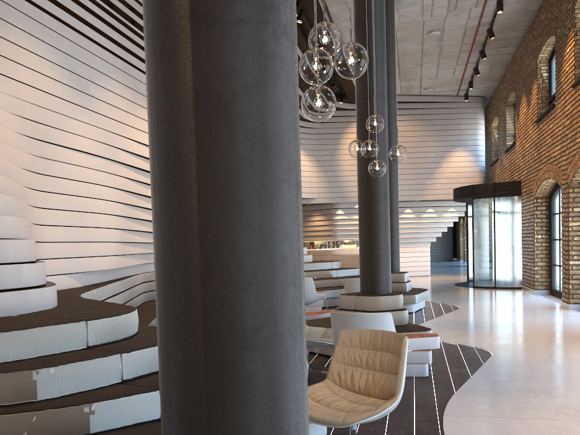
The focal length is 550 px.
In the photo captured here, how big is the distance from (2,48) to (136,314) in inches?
131

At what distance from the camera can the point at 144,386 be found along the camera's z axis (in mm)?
3055

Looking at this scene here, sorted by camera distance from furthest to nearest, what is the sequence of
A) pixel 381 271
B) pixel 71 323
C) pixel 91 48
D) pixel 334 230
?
pixel 334 230
pixel 91 48
pixel 381 271
pixel 71 323

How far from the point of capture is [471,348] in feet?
21.5

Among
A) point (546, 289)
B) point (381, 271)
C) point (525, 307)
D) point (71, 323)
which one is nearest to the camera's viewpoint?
point (71, 323)

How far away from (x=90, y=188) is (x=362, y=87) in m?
3.49

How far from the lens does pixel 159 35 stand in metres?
1.27

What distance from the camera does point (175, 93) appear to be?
4.08ft

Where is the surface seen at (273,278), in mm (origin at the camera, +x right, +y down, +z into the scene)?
(-38, 139, 1240)

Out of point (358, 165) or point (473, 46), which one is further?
point (473, 46)

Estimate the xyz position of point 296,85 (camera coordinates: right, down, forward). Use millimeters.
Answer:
(16, -317, 1365)

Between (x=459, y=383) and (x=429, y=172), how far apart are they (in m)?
14.6

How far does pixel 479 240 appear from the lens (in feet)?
47.8

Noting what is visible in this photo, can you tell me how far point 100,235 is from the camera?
689 centimetres

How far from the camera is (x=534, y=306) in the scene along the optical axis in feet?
33.9

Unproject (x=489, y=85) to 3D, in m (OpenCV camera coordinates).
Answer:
(6.29, -4.13, 17.70)

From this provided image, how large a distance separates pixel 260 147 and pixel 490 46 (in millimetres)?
14525

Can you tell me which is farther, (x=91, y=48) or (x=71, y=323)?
(x=91, y=48)

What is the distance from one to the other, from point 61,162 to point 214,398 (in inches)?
226

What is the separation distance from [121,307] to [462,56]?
43.7 ft

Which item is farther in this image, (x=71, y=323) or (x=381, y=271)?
(x=381, y=271)

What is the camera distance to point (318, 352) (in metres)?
6.43

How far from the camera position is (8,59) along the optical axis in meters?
5.56
